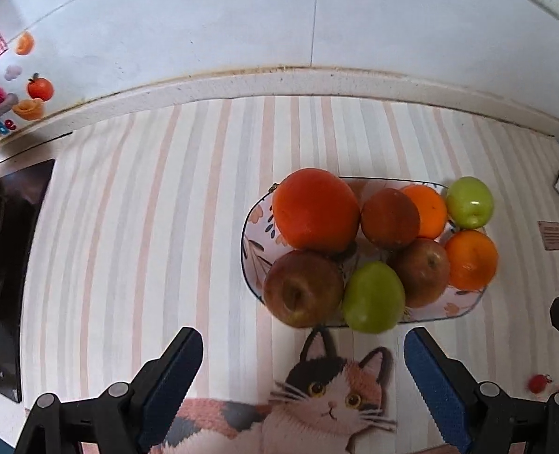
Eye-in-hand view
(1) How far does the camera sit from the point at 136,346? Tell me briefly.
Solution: Around 27.2 centimeters.
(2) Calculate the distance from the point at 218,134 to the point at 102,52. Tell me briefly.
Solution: Straight line: 22.9 centimeters.
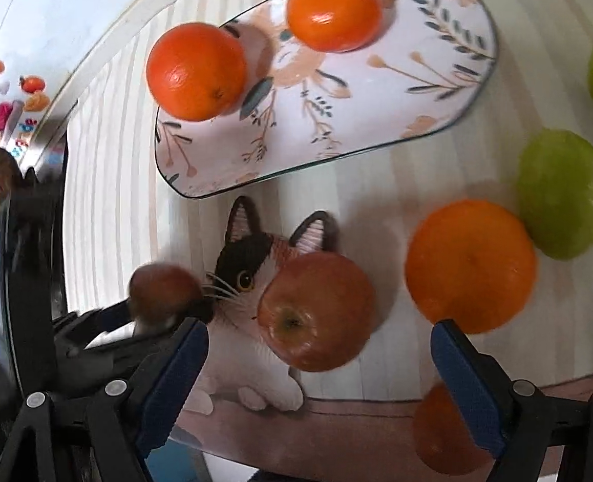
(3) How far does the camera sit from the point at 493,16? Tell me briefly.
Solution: Around 14.5 centimeters.
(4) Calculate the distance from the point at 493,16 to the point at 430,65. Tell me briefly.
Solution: Straight line: 7.1 centimeters.
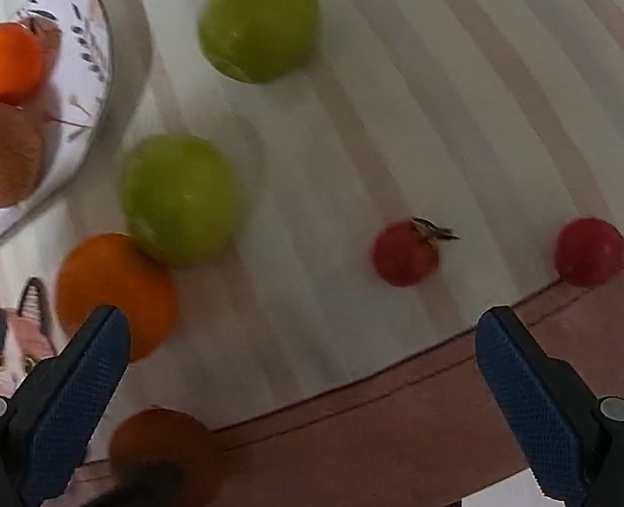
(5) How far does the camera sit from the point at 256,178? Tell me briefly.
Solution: Around 22.7 centimeters.
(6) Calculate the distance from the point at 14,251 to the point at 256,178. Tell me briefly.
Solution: Straight line: 19.3 centimeters.
